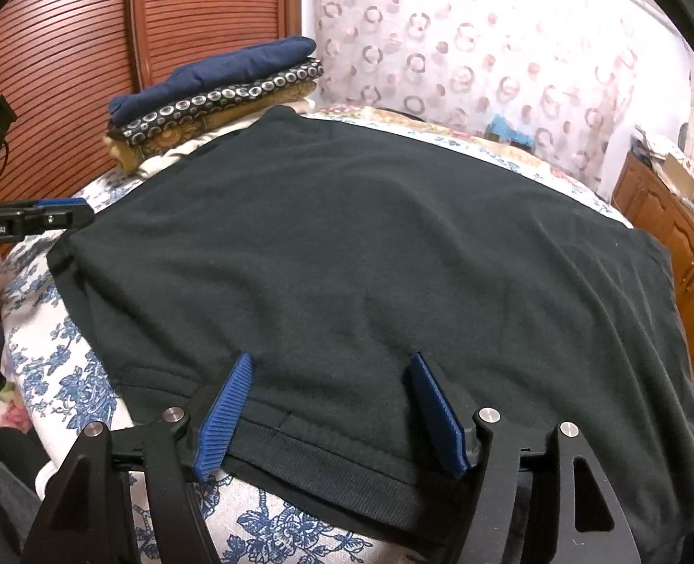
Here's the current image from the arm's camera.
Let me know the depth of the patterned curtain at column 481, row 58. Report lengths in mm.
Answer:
1338 mm
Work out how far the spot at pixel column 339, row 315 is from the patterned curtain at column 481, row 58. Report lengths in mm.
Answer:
2081 mm
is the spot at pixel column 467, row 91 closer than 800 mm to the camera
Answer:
No
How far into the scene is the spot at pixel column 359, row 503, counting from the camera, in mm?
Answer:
76 mm
